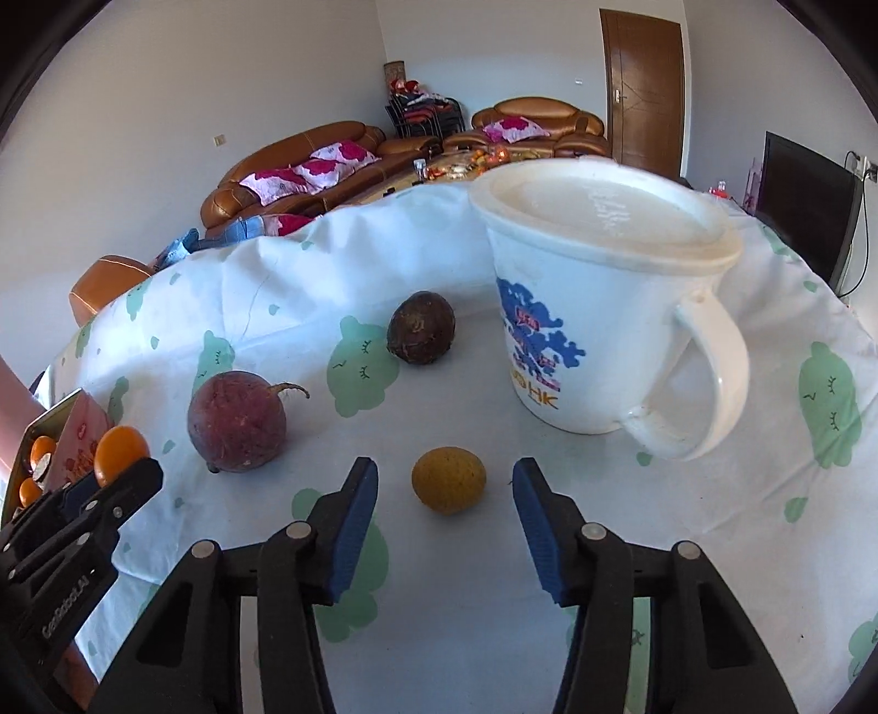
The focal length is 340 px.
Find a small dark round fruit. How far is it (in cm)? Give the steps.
Position in the image: (422, 323)
Edges: (409, 362), (436, 293)
Size in pixels = sqrt((436 - 409)^2 + (362 - 293)^2) = 74 px
Actual size: about 4.0 cm
Depth = focal length * actual size / size in pixels = 340 * 4.0 / 74 = 18.4 cm
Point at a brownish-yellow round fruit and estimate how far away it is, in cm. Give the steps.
Position in the image: (449, 479)
Edges: (415, 492), (483, 465)
Size in pixels = sqrt((483 - 415)^2 + (492 - 465)^2) = 73 px
Actual size: about 2.6 cm
Depth = focal length * actual size / size in pixels = 340 * 2.6 / 73 = 12.1 cm
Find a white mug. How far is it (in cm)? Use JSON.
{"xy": [611, 261], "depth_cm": 7.2}
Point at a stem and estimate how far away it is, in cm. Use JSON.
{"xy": [275, 390], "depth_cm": 14.5}
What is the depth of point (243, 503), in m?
0.14
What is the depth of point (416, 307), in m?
0.17
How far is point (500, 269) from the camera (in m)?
0.11
